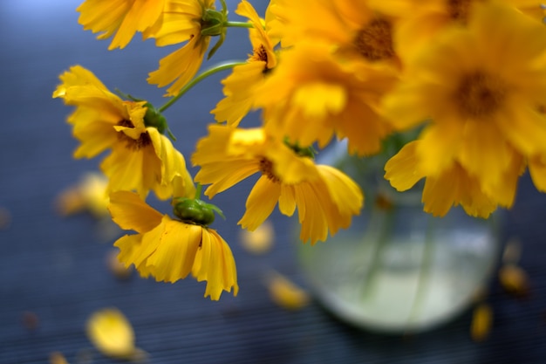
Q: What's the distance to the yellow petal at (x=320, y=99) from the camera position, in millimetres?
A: Around 260 mm
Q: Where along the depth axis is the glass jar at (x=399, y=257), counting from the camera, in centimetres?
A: Around 47.8 cm
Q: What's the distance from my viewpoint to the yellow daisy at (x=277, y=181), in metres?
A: Around 0.307 m
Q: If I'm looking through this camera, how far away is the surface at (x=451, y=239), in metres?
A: Around 0.487 m
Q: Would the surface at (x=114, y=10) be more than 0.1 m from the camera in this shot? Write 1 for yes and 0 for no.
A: 1
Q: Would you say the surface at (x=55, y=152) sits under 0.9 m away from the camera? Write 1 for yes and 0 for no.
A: 1
